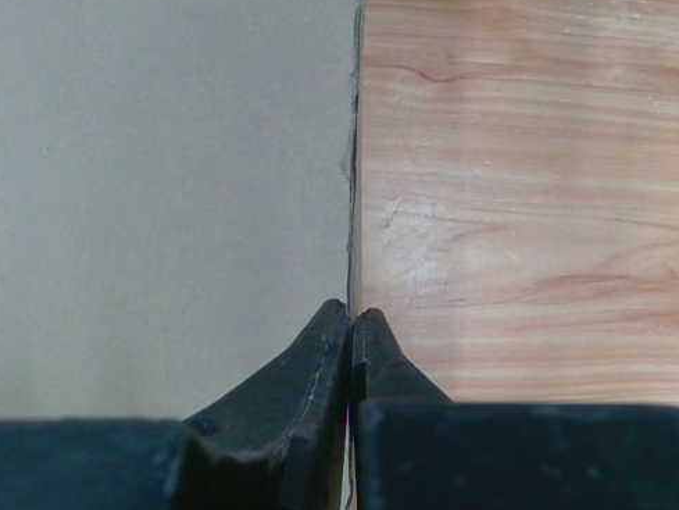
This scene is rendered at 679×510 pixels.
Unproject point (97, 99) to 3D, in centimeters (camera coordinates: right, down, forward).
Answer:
(-9.7, -6.3, 24.5)

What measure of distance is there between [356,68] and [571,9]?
0.308ft

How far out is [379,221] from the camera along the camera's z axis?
0.256m

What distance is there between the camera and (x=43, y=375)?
264 millimetres

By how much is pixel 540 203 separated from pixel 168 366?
0.580ft

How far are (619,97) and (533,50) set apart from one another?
43 mm

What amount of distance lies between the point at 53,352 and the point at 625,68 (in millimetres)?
273

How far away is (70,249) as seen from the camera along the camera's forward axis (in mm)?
256

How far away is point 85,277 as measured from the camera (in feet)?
0.844

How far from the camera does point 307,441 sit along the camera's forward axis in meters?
0.072

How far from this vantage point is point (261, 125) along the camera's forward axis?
0.812 feet

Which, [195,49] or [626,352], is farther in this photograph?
[626,352]

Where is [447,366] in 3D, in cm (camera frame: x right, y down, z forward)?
(4.9, 5.0, 26.8)

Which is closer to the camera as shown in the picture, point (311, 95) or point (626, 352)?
point (311, 95)

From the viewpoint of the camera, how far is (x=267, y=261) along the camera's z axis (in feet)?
0.845

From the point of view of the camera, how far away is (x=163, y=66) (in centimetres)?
24.3

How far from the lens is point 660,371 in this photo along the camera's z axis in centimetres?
27.1

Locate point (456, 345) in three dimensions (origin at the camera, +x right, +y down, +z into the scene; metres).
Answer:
(0.053, 0.041, 0.266)

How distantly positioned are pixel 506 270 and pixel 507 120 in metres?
0.065

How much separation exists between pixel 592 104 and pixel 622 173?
0.109ft
